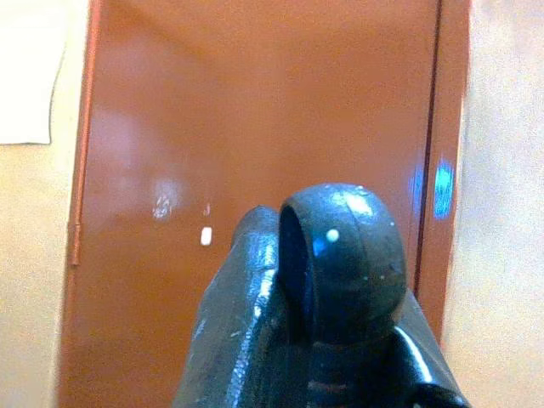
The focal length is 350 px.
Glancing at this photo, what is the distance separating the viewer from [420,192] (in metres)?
0.584

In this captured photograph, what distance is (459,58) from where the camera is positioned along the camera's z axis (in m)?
0.550

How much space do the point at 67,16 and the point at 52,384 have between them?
976 mm

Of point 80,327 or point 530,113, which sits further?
point 80,327

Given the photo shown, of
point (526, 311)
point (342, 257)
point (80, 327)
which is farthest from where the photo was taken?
point (80, 327)

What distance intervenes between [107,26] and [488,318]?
1.041m

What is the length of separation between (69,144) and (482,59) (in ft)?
3.103

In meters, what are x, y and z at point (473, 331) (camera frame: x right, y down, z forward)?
(0.297, 0.197, 0.513)

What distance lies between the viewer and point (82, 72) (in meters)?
0.910

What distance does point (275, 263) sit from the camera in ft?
0.213

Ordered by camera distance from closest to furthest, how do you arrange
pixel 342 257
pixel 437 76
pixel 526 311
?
1. pixel 342 257
2. pixel 526 311
3. pixel 437 76

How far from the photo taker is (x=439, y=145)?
56.7cm

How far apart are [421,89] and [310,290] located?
0.621 m

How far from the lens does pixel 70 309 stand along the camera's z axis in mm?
887

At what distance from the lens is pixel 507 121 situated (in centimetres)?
52.1

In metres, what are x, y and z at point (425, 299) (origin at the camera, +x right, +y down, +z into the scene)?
(0.243, 0.161, 0.553)

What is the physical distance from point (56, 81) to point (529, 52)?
3.490ft

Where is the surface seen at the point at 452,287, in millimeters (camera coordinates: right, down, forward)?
(273, 136, 527)

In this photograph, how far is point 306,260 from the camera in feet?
0.191

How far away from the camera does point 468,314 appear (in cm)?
51.7

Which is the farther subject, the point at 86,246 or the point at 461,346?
the point at 86,246

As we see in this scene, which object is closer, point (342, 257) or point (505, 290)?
point (342, 257)

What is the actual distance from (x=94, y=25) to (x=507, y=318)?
1.091 m
